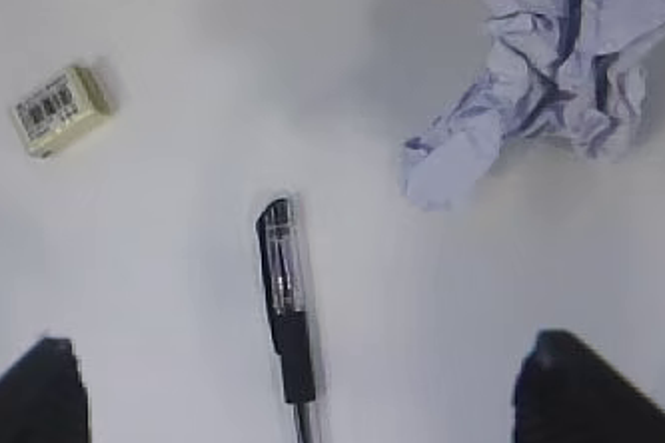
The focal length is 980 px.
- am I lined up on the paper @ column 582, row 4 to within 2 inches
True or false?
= False
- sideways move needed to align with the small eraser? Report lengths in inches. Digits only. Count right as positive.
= -3.1
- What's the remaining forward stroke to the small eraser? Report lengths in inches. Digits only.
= 9.4
